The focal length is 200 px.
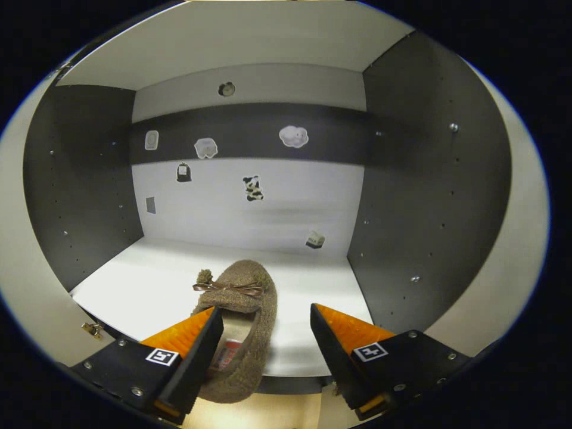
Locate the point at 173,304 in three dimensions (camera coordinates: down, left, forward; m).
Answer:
(0.152, 0.163, 0.215)

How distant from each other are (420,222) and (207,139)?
0.362 m

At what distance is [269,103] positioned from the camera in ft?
0.929

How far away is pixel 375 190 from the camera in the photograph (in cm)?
27.6

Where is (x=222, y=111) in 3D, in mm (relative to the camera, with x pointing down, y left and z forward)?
(-216, 109, 288)

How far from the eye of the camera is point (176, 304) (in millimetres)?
217

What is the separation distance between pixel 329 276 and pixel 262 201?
0.668 feet

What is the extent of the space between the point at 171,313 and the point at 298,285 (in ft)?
0.685

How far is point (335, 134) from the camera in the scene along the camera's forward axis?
11.92 inches

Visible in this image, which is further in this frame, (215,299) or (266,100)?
(266,100)

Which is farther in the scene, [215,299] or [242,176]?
[242,176]

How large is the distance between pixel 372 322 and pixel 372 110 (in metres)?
0.369

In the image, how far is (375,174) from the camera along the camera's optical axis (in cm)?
27.7

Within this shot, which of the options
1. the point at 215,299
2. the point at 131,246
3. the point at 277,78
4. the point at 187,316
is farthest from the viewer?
the point at 131,246

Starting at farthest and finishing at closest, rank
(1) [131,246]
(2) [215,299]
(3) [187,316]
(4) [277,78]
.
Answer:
(1) [131,246] > (4) [277,78] > (3) [187,316] > (2) [215,299]

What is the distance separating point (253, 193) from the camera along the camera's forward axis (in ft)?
1.155

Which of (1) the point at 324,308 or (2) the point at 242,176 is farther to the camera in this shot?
(2) the point at 242,176

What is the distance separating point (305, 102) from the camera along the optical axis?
28.1cm

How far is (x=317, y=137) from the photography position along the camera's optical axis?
307mm

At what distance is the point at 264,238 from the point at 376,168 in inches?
10.34

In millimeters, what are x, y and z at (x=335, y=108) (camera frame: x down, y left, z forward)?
(-213, -94, 282)

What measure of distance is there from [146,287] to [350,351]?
318 mm

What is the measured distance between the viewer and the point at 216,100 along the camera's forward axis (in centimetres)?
27.8
